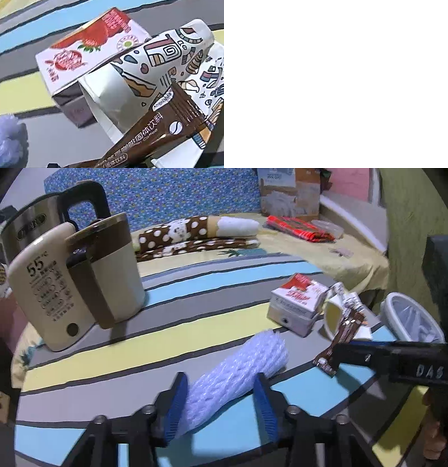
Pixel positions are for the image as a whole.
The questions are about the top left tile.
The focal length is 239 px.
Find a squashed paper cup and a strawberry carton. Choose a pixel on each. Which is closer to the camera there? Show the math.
Squashed paper cup: pixel (177, 71), depth ~ 12.5 cm
Strawberry carton: pixel (92, 42), depth ~ 15.8 cm
Comparison: 12.5 < 15.8
Closer: squashed paper cup
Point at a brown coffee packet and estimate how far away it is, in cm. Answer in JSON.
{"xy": [139, 142], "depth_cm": 11.7}
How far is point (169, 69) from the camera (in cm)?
12.4
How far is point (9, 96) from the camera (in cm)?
22.4
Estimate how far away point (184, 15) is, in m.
0.183
